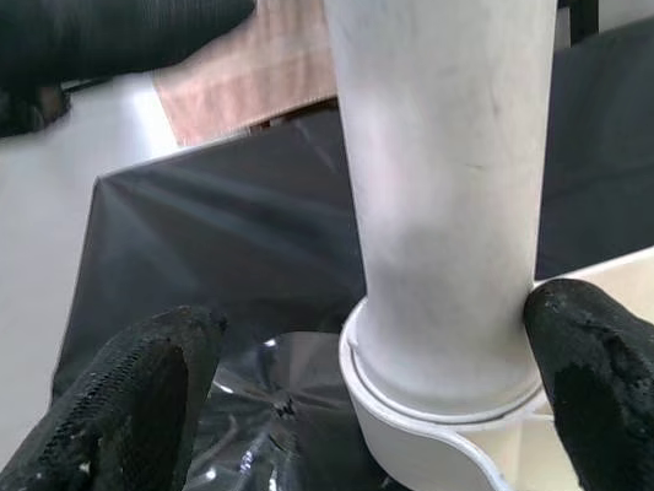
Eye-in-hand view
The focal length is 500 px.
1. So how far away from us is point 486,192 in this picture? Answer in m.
0.081 m
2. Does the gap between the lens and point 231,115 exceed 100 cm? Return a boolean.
false
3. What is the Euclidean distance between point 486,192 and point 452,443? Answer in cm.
5.6 cm
